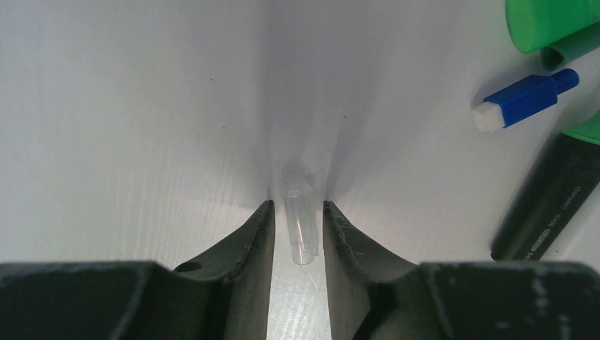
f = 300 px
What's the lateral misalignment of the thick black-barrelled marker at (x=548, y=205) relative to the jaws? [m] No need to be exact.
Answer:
To line the gripper up with the thick black-barrelled marker at (x=548, y=205), it needs to move 0.12 m right.
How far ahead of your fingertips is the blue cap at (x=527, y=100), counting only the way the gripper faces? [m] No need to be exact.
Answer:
In the gripper's forward direction, the gap from the tips to the blue cap at (x=527, y=100) measures 0.02 m.
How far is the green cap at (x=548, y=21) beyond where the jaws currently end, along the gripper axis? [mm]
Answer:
The along-axis distance from the fingertips to the green cap at (x=548, y=21) works out to 34 mm.
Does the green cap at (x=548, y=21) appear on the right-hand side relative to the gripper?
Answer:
Yep.
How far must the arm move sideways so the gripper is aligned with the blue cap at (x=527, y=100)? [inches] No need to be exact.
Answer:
Relative to the jaws, the side-to-side position of the blue cap at (x=527, y=100) is 4 in right.
